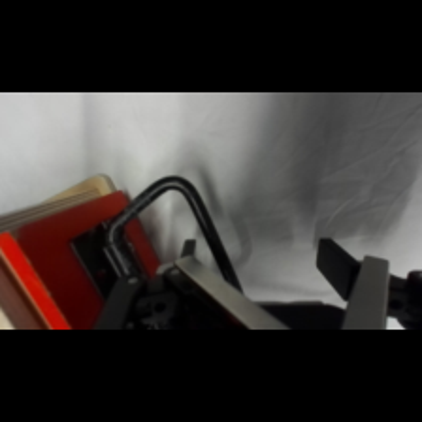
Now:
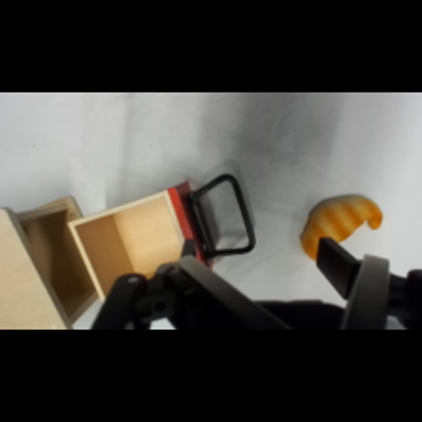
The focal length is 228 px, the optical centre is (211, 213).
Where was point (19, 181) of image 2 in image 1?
[25, 150]
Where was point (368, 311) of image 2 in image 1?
on the gripper
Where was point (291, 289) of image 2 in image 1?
out of view
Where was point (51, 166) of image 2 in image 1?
[73, 120]
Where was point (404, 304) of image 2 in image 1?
on the gripper
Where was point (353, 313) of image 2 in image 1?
on the gripper
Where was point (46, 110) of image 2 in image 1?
out of view
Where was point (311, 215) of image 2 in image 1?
out of view
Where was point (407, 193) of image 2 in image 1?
out of view
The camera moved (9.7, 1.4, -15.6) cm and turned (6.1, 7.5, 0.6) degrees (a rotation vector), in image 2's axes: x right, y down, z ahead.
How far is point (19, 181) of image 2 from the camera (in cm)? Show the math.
Same point in image 1: (25, 150)
Lens distortion: small
Corrected for the turn = (25, 150) rotated by (-6.1, -7.5, -0.6) degrees = (-26, 172)
Parallax in x = -26 - 19 = -45 px
Pixels from centre = -26 - 211 = -237 px
Depth = (focal length * move right - pixels from centre * move ahead) / parallax = (228 * 9.7 - (-237) * (-15.6)) / (-45) = (2211.6 - 3697.2) / (-45) = -1485.6 / (-45) = 33.0 cm
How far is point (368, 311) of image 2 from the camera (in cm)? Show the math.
Same point in image 1: it moves with the camera, so can't triangulate
Depth by eye: about 7.5 cm
